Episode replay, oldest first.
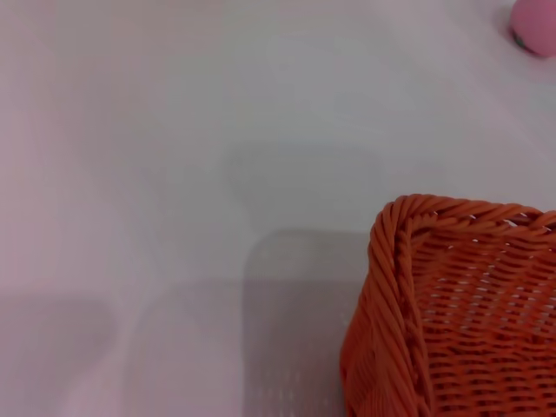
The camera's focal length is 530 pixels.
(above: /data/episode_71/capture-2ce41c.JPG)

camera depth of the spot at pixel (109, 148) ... 272mm
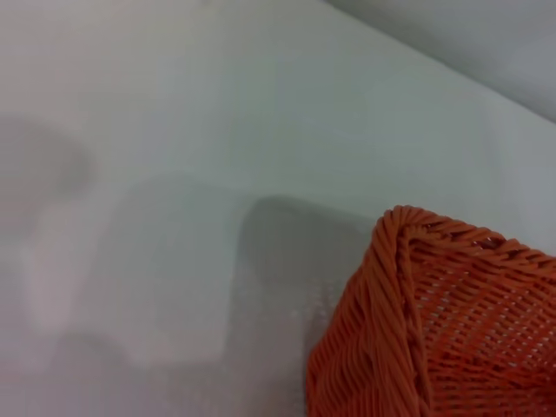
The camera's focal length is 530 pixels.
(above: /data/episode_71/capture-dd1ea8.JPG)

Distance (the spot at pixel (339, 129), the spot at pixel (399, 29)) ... 134mm
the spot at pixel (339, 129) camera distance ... 332mm
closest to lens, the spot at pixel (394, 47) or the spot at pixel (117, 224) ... the spot at pixel (117, 224)
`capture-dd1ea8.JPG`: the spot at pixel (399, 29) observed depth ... 415mm
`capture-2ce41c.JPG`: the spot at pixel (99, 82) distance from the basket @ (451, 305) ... 216mm
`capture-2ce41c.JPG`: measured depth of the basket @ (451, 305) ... 254mm
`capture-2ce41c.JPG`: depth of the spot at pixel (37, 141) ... 262mm
